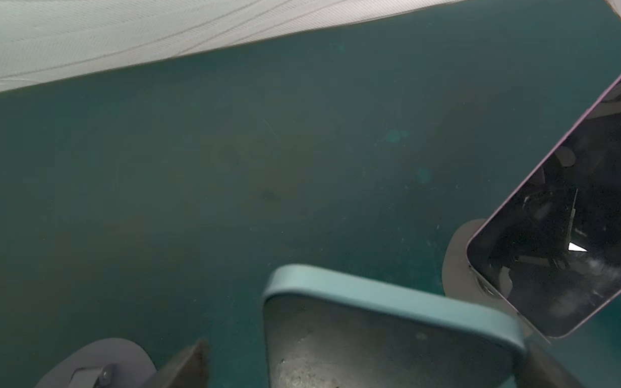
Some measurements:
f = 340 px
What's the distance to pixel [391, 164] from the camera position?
293 mm
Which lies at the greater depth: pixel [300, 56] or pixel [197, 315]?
pixel [300, 56]
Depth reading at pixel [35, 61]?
340 mm
